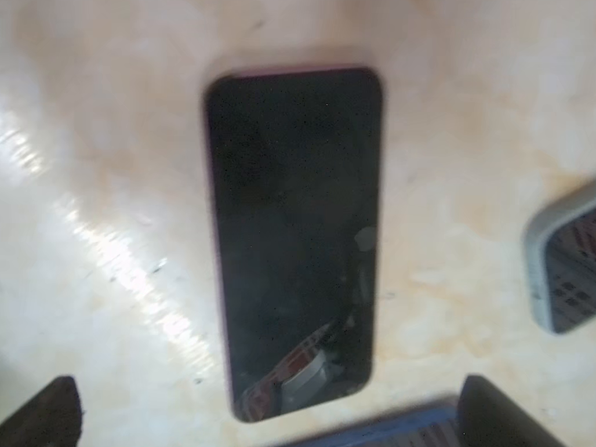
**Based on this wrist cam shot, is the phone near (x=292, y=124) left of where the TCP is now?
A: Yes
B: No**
B

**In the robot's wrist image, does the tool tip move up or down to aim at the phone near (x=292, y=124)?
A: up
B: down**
A

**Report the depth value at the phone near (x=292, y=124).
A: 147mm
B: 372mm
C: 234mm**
A

